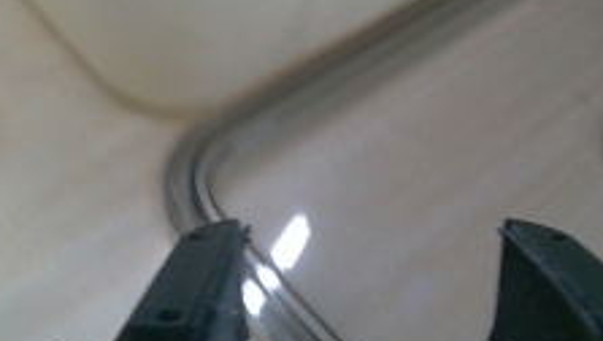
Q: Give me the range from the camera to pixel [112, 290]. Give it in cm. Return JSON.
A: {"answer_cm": 14.8}
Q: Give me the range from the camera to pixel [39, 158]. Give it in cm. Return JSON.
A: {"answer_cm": 16.5}
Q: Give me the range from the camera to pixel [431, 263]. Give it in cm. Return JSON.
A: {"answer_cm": 17.0}
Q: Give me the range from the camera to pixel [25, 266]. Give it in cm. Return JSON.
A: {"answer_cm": 14.7}
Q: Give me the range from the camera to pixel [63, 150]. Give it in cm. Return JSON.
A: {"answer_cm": 16.8}
